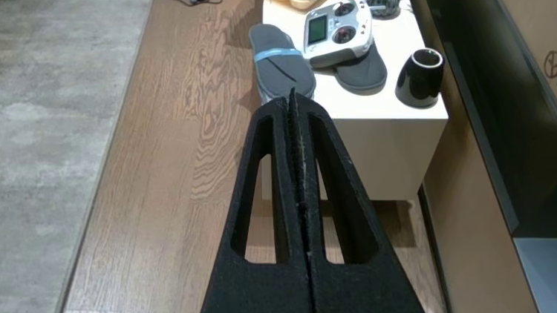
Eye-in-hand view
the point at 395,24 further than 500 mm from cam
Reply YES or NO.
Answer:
YES
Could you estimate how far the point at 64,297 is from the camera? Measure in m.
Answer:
around 1.129 m
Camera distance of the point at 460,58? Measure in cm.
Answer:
around 109.9 cm
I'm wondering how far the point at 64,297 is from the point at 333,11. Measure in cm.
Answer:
around 93.1 cm
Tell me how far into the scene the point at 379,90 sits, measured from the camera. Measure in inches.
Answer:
around 40.6 in
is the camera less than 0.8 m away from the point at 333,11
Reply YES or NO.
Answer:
NO
